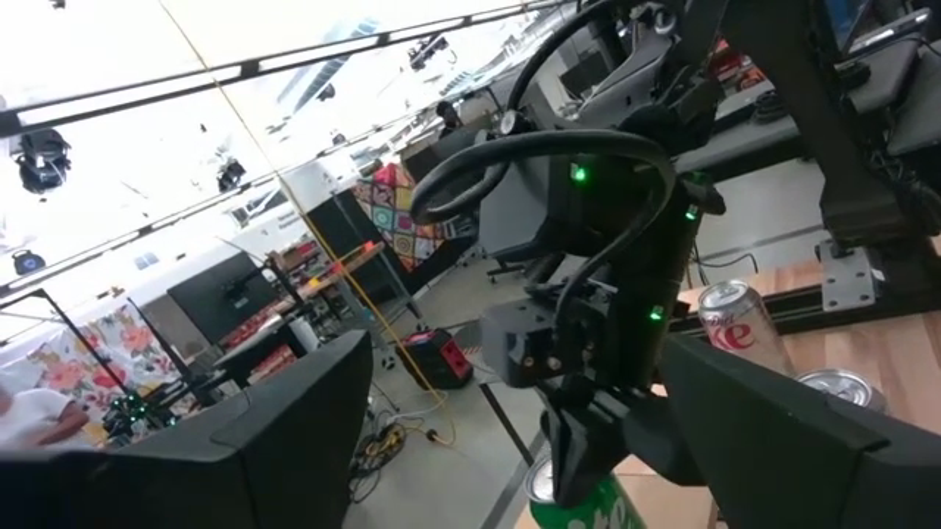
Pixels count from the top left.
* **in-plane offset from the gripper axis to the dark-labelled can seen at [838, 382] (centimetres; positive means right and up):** 24.6, -13.4
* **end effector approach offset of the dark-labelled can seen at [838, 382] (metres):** 0.189
